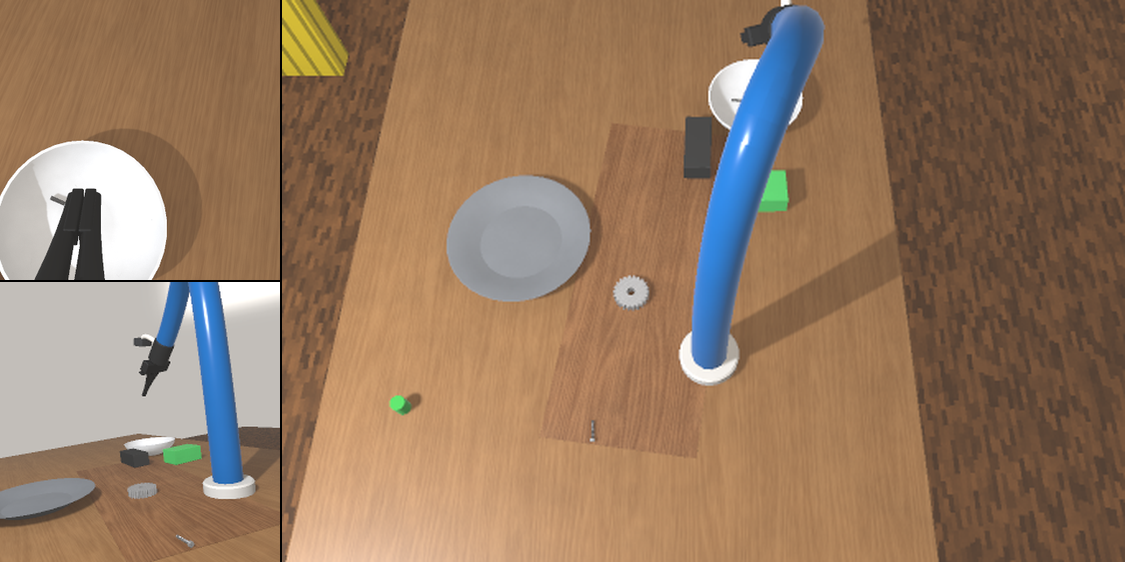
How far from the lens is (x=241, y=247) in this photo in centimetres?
34.6

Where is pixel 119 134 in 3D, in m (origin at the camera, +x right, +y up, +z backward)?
(-0.024, 0.006, -0.364)

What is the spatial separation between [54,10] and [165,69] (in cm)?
17.1

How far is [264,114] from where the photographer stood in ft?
1.324

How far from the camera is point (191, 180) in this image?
361 millimetres

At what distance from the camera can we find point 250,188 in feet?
1.211

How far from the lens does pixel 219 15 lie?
44.2 cm

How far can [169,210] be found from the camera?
1.134ft

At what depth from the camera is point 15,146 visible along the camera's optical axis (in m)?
0.339

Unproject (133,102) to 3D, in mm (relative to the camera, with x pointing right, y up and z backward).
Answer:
(-8, 47, -380)

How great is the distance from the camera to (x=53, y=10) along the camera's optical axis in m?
0.403

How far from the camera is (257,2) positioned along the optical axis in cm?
46.0

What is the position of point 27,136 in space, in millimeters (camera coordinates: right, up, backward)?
(-131, 4, -345)
